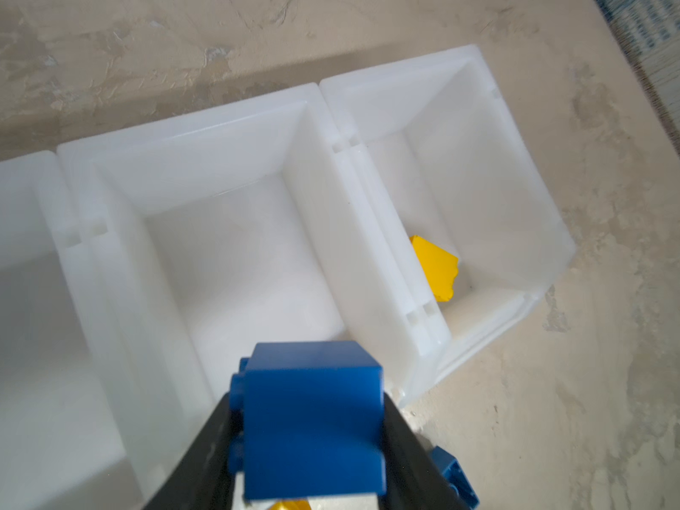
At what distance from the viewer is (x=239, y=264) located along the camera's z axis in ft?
0.627

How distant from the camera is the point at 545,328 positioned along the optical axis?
284mm

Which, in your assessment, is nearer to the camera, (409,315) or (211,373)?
(409,315)

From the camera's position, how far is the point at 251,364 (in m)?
0.080

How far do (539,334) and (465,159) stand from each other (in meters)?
0.171

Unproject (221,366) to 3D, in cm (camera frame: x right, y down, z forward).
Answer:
(-7.7, 6.6, 17.8)

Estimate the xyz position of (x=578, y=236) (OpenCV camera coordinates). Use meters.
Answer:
(0.242, -0.019, 0.322)

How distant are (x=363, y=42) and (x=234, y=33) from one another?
0.118 m

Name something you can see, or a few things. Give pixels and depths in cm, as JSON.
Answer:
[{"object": "blue brick", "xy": [313, 424], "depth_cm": 7.7}]

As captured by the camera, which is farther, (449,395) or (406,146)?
(406,146)

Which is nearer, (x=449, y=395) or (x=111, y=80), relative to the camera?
(x=111, y=80)

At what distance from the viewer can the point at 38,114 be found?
0.164 metres

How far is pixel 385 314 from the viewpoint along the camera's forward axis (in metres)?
0.152

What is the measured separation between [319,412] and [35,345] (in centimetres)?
17.9

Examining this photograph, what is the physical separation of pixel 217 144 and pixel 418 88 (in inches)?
5.24

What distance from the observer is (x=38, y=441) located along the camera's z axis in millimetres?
139

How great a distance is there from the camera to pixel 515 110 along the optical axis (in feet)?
1.061

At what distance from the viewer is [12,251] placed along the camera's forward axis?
13.8cm
